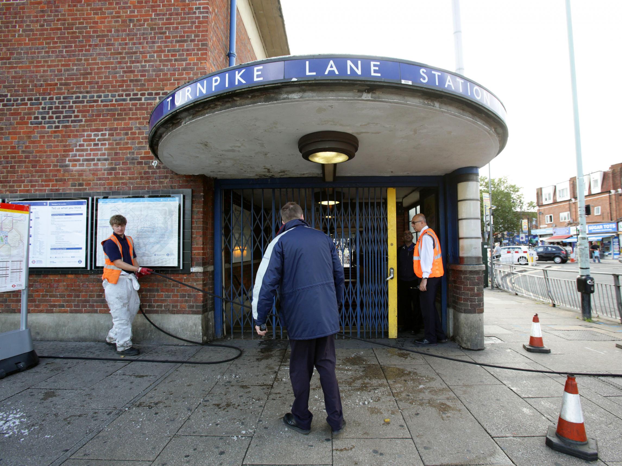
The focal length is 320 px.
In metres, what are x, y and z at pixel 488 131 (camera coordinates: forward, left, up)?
(3.51, -1.98, 1.13)

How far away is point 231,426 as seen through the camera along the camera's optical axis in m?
2.79

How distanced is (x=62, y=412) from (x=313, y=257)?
2.79 meters

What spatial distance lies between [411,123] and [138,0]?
498 cm

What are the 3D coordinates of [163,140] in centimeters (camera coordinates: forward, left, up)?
(379, 171, 107)

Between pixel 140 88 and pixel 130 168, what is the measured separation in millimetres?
1275

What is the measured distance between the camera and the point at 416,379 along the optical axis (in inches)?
144

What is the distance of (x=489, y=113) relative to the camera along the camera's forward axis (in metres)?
3.32

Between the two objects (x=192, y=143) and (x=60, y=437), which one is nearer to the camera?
(x=60, y=437)

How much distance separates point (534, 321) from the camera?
4.65 meters

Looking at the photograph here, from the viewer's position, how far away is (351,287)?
5404mm

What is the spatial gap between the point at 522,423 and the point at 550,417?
31cm

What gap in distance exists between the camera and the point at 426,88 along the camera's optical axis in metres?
2.90

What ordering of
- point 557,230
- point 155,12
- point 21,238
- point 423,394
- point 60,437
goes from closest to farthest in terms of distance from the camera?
point 60,437, point 423,394, point 21,238, point 155,12, point 557,230

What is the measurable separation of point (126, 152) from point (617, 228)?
41.9 m

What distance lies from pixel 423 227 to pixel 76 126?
18.8ft

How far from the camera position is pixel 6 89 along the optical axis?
5451mm

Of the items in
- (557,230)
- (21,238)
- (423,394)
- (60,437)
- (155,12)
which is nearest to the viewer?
(60,437)

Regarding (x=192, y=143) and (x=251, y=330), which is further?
(x=251, y=330)

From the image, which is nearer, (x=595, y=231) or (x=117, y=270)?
(x=117, y=270)

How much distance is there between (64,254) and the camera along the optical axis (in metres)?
5.21

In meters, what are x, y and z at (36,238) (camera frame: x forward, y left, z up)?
(5.26, 4.34, -0.08)

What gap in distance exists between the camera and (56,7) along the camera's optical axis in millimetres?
5414
